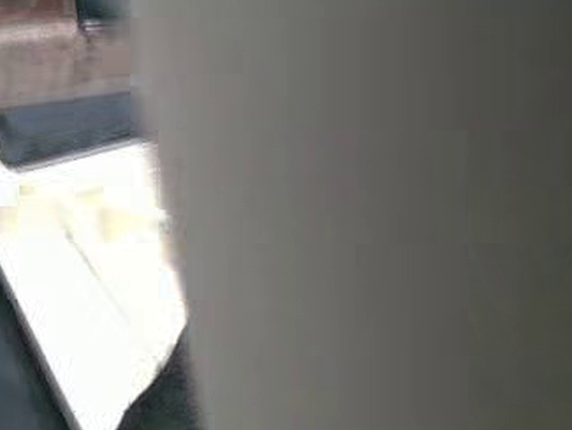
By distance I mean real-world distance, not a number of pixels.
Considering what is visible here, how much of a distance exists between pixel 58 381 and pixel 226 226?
0.311 metres

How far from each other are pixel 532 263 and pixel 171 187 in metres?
0.029

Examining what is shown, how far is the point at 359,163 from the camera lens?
0.150ft

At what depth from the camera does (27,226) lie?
48.1 centimetres

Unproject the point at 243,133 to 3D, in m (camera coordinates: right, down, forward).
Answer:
(-0.003, -0.006, 0.049)

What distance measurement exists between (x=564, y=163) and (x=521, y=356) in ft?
0.047

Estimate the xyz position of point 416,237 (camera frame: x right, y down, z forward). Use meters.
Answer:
(0.009, 0.001, 0.046)

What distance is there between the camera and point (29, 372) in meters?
0.410

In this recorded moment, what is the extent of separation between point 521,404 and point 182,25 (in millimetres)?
36

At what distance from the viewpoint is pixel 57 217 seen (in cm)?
49.0

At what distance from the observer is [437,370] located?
0.050 meters

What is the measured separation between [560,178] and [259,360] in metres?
0.028

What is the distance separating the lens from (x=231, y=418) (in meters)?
0.063

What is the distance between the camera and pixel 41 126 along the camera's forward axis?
730 millimetres

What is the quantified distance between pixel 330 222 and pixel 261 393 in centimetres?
1.8

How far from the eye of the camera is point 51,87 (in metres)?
1.135

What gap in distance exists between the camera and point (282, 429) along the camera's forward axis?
0.058m

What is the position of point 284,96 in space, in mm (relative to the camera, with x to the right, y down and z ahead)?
(0, -8, 47)
